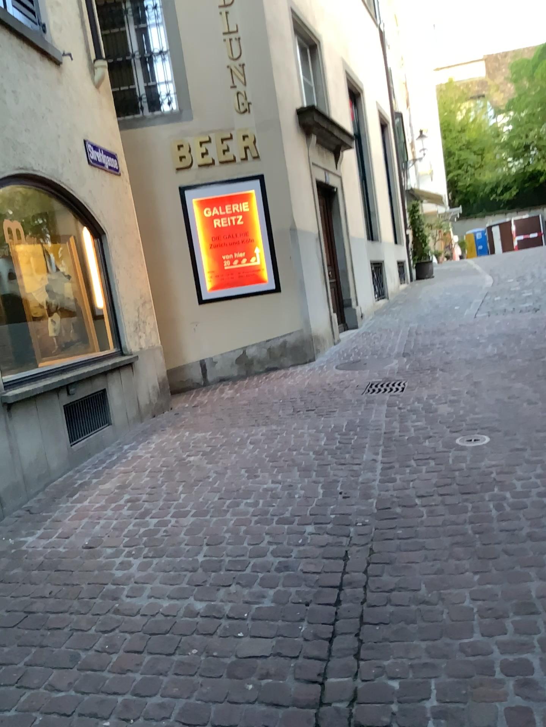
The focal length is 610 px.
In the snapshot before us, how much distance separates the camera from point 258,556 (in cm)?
273

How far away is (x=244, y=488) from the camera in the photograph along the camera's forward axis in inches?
141

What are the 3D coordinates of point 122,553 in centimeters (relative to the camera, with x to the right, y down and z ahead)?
(-71, 95, 290)

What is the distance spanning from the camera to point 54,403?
4211 millimetres

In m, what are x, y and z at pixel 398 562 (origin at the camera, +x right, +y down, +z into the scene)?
(0.53, 0.86, 2.54)

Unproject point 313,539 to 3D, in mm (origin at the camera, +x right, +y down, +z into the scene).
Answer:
(192, 859, 2838)

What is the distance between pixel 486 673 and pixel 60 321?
3.77 m

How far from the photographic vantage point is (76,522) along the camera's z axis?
3.32 meters

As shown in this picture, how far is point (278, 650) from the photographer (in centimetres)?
208

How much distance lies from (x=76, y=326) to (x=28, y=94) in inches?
67.8

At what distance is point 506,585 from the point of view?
7.38 feet

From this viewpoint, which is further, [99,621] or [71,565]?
[71,565]

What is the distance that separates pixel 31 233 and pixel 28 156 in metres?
0.54

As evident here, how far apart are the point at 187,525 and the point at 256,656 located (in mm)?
1155

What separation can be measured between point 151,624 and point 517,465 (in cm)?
209

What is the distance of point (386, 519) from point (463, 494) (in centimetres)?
45

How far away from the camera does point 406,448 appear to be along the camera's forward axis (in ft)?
12.9

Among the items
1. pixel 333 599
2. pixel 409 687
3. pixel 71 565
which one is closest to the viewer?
pixel 409 687

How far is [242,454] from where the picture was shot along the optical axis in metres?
4.24

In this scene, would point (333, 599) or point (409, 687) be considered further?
point (333, 599)

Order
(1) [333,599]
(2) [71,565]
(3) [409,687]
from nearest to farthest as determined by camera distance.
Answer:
(3) [409,687]
(1) [333,599]
(2) [71,565]

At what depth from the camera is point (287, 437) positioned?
453cm
